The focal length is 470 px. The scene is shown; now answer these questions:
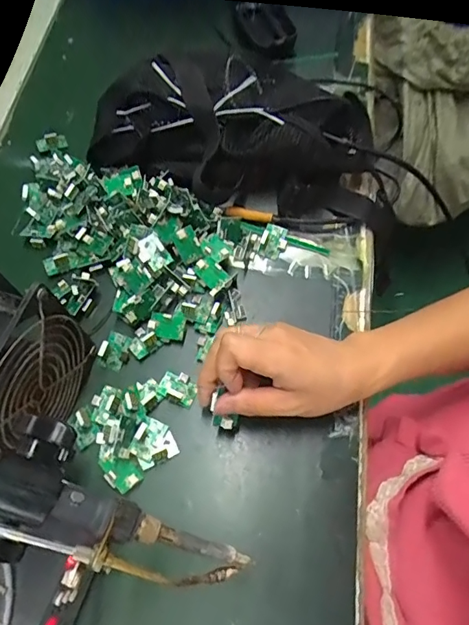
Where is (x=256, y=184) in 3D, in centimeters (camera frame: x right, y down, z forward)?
(2.0, -12.0, 44.6)

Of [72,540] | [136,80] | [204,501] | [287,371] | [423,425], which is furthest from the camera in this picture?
[136,80]

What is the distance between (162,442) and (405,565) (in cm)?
20.2

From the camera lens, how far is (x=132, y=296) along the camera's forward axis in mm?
402

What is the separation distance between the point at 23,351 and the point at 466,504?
29.2 cm

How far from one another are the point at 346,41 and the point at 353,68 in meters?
0.07

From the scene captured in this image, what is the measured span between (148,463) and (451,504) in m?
0.21

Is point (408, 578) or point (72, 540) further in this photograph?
point (408, 578)

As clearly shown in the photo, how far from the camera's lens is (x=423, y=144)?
0.81 meters

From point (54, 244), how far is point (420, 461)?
1.224ft

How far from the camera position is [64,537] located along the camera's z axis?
0.708 ft

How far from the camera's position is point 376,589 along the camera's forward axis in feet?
1.10

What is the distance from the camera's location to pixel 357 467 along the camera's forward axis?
1.177 ft

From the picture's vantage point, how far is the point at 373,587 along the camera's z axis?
336 mm

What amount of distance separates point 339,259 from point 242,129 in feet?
0.48

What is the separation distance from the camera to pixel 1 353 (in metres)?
0.28

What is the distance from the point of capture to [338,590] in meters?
0.32

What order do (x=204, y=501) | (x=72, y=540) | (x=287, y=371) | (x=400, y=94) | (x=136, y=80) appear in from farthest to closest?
1. (x=400, y=94)
2. (x=136, y=80)
3. (x=204, y=501)
4. (x=287, y=371)
5. (x=72, y=540)

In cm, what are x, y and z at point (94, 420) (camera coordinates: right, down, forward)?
(-11.1, 8.6, 37.5)

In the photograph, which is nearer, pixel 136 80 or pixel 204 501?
pixel 204 501

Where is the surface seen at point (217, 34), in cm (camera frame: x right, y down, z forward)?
(-1.6, -26.7, 45.4)

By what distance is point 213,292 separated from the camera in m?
0.41

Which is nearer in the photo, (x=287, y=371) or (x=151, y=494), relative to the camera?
(x=287, y=371)
